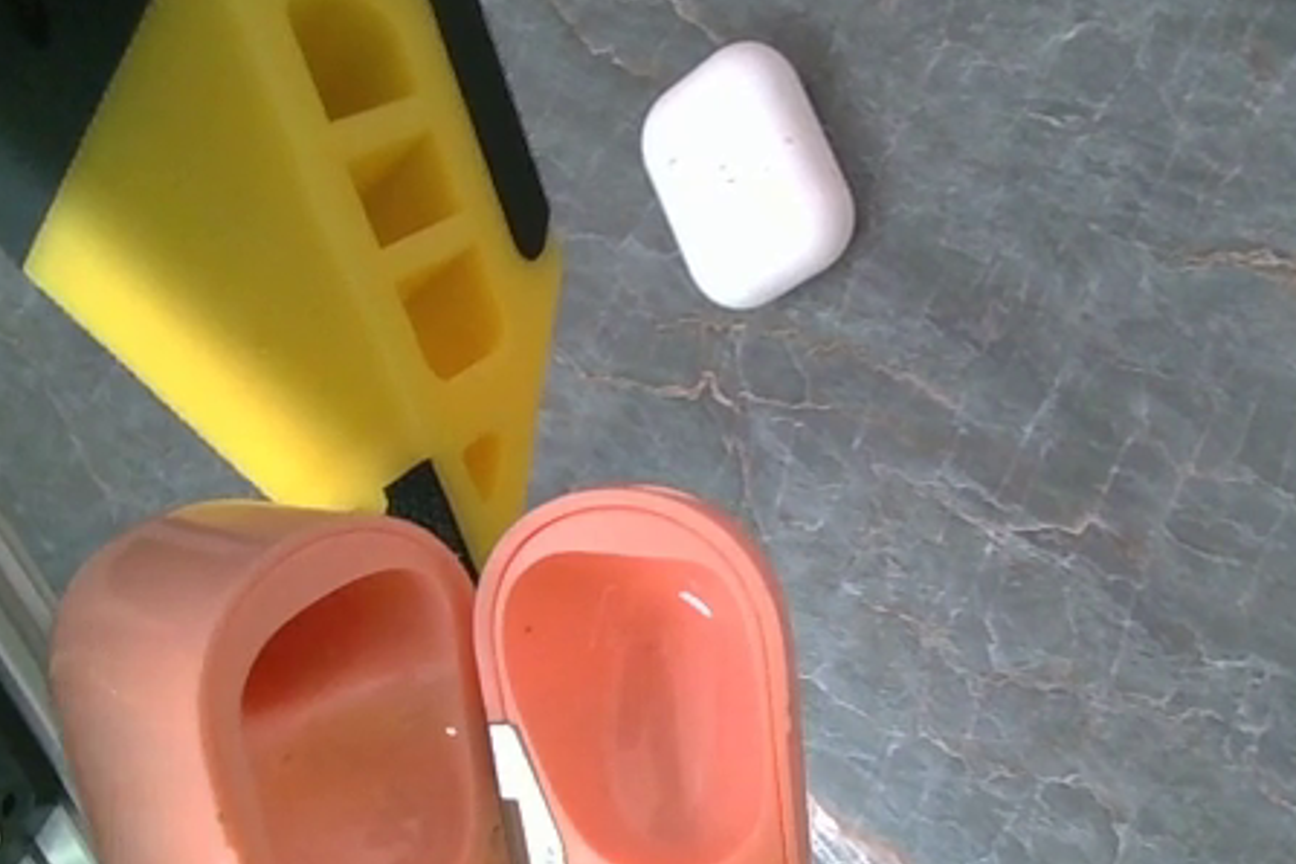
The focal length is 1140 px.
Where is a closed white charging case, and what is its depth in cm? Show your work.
Position in the image: (743, 166)
Edges: (696, 69), (795, 285)
Span in the image = sqrt((795 - 696)^2 + (285 - 69)^2) = 238 px
Real span: about 5.7 cm
Distance = focal length * real span / span in the image = 1140 * 5.7 / 238 = 27.3 cm
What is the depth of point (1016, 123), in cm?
26.1
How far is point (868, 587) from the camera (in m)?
0.281
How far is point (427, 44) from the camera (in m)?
0.100
